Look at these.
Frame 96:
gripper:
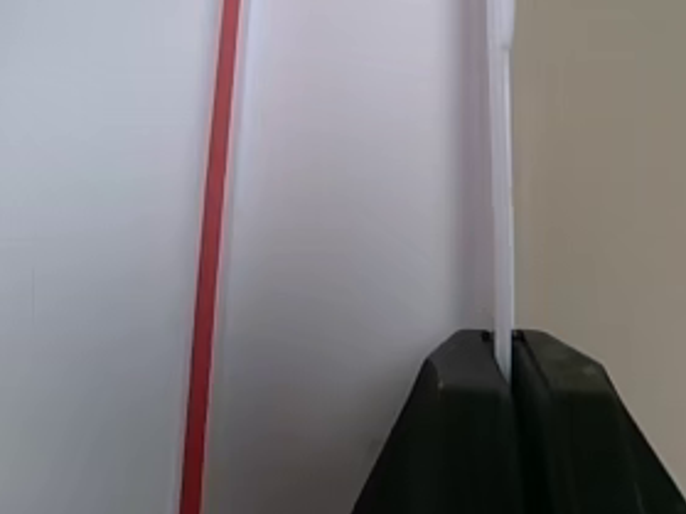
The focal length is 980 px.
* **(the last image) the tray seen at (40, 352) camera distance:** 12 centimeters
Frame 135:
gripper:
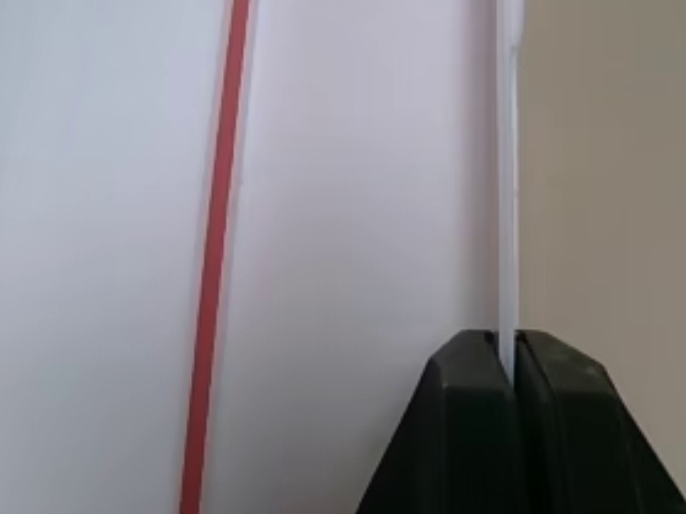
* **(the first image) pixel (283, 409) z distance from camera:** 12 centimeters
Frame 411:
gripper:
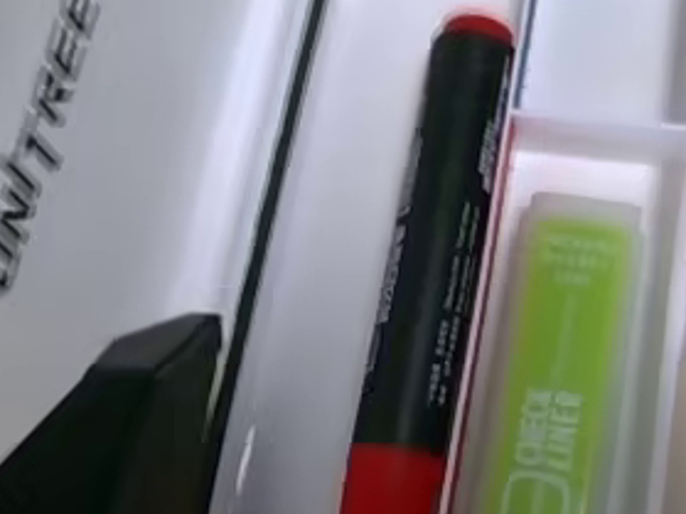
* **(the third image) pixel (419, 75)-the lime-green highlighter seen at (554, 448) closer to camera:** the lime-green highlighter seen at (554, 448)
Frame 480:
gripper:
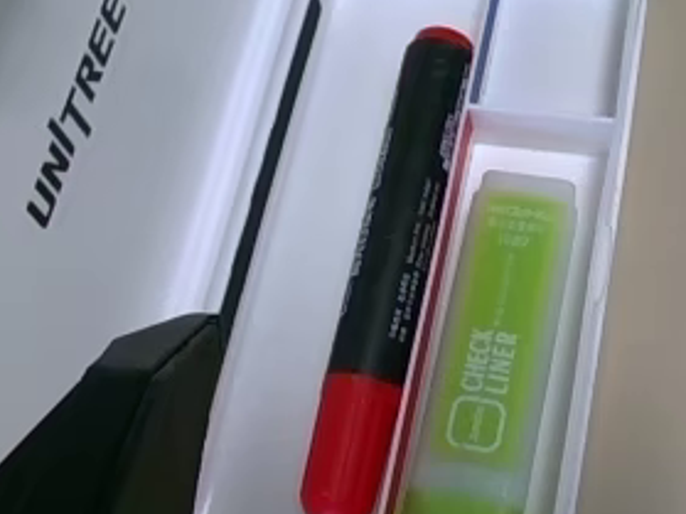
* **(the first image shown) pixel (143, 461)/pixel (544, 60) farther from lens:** pixel (544, 60)
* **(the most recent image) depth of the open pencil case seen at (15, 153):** 20 centimeters
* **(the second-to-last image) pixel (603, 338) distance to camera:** 18 centimeters
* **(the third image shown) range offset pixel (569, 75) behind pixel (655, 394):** 3 centimeters
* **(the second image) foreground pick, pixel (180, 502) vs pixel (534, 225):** pixel (180, 502)
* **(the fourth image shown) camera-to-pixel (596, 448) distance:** 21 centimeters
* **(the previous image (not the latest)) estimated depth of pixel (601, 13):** 22 centimeters
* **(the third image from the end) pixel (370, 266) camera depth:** 13 centimeters
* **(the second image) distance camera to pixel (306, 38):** 15 centimeters
